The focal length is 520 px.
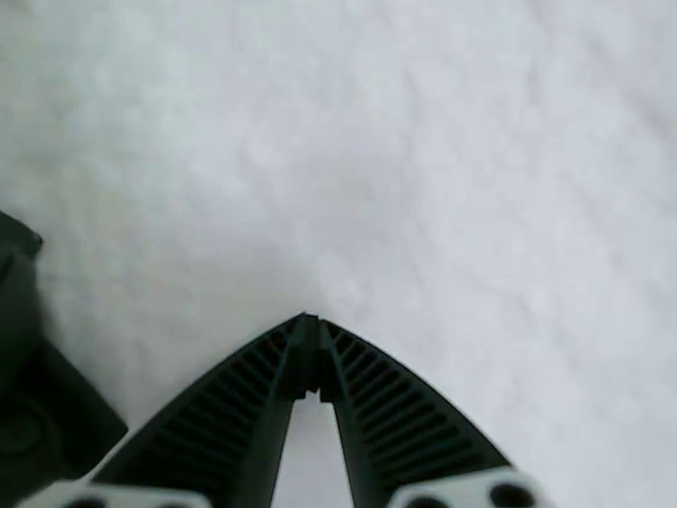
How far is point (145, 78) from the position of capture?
0.439 ft

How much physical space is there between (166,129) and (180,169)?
11mm

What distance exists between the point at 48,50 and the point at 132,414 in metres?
0.100

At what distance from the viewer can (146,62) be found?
0.437ft

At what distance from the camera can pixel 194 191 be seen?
0.138 metres

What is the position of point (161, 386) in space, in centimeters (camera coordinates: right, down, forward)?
(-4.9, 3.7, 14.7)

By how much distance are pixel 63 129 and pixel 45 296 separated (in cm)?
4.5

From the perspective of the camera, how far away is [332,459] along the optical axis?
14.8 cm

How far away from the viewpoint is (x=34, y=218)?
0.139 metres

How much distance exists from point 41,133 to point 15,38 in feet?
0.076

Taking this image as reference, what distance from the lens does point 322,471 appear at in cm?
14.9

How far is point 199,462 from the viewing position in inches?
3.33

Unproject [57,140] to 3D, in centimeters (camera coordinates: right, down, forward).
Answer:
(-7.3, -3.0, 13.8)

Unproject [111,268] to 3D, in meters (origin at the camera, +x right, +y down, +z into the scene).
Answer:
(-0.061, 0.004, 0.142)

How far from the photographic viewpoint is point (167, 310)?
0.470 feet

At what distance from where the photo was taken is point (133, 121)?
0.136 metres

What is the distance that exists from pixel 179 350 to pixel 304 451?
4.5 centimetres
